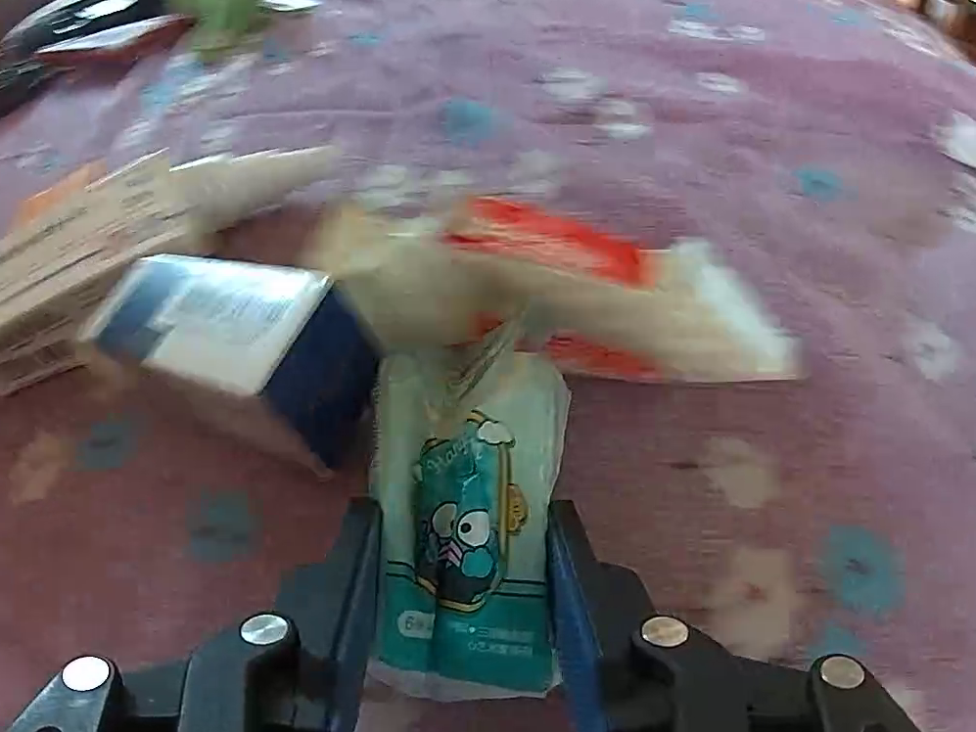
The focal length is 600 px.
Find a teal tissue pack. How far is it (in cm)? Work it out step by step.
Position in the image: (469, 437)
Endpoints: (382, 507), (546, 516)
Apparent size = √((546 − 382)² + (516 − 507)²) = 164 px
Actual size ≈ 3.0 cm
Distance = focal length × actual size / apparent size = 600 × 3.0 / 164 = 11.0 cm
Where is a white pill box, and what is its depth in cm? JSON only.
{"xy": [268, 353], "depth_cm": 12.3}
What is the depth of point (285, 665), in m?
0.072
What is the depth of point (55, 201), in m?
0.215
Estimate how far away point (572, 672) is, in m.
0.081
